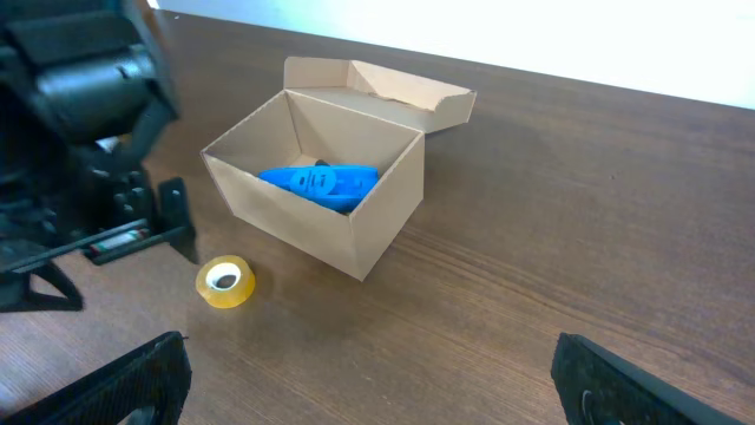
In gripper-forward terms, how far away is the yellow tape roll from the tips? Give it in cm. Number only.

26.4

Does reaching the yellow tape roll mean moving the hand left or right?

left

